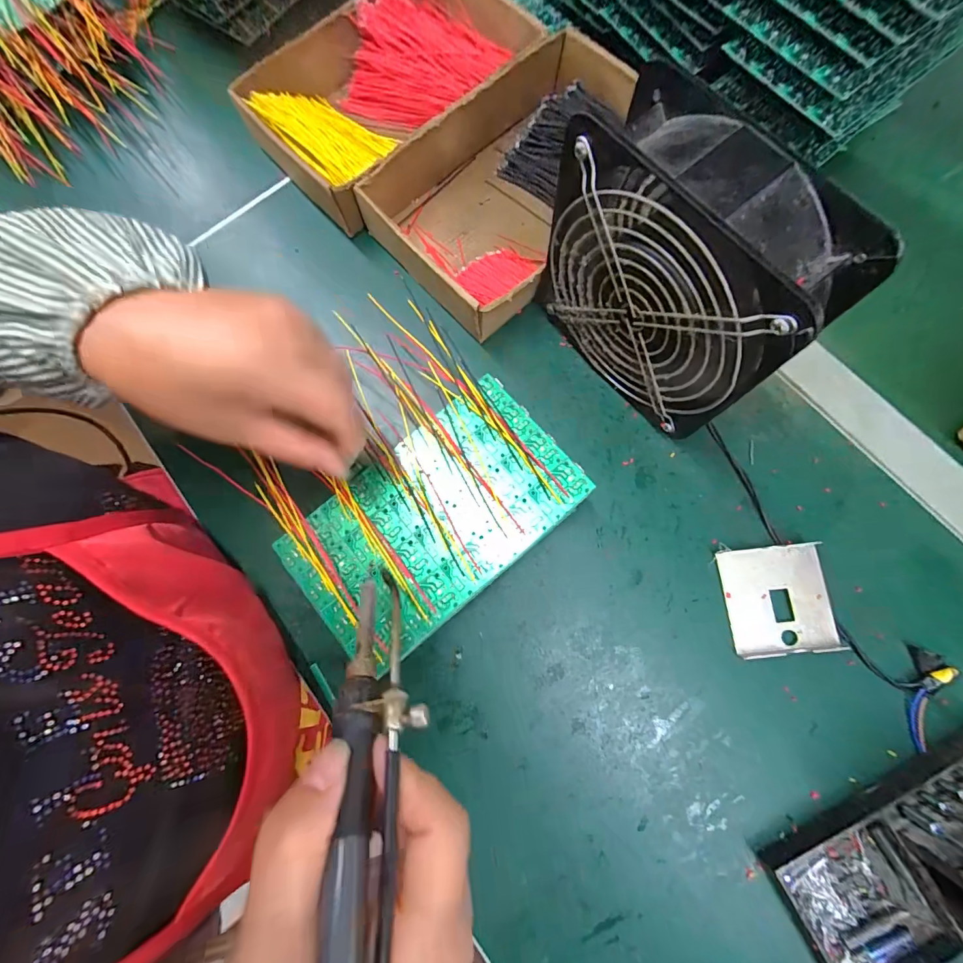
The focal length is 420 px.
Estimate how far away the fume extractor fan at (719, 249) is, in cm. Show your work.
Edges: (570, 119), (801, 350)
True span ~ 19.6 cm
Span in pixels = sqrt((801 - 570)**2 + (350 - 119)**2) = 327 px
Distance from the camera = focal length * true span / span in pixels = 420 * 19.6 / 327 = 25.2 cm
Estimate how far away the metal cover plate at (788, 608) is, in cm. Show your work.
Edges: (768, 546), (792, 654)
True span ~ 7.4 cm
Span in pixels = sqrt((792 - 768)**2 + (654 - 546)**2) = 111 px
Distance from the camera = focal length * true span / span in pixels = 420 * 7.4 / 111 = 28.0 cm
